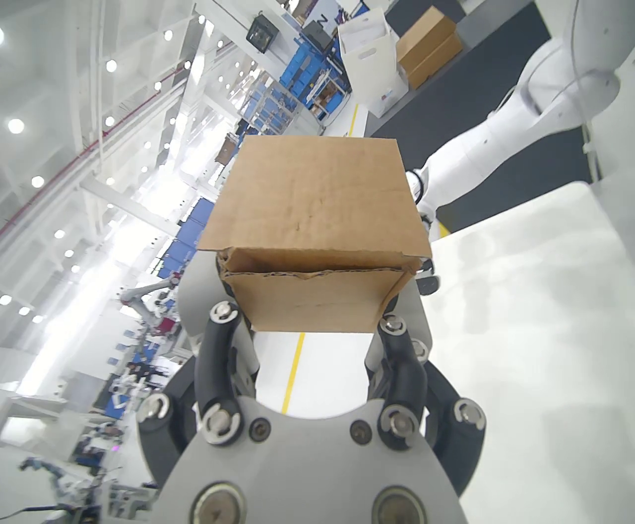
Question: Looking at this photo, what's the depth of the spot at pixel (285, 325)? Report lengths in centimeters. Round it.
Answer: 14

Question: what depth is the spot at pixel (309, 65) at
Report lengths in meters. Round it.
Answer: 6.24

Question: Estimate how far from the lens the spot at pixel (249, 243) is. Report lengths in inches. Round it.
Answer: 3

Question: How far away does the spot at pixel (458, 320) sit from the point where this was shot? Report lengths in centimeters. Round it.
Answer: 61

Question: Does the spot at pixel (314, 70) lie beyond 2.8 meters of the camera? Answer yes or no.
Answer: Yes.

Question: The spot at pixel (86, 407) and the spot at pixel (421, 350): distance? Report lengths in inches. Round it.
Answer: 379

